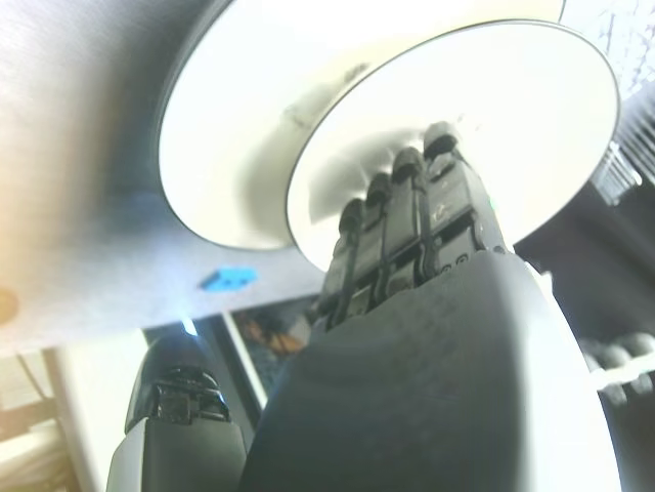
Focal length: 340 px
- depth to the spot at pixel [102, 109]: 11 centimetres
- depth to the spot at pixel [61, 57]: 9 centimetres
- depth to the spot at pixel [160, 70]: 11 centimetres
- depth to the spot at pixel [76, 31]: 9 centimetres
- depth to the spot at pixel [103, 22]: 9 centimetres
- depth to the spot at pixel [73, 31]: 9 centimetres
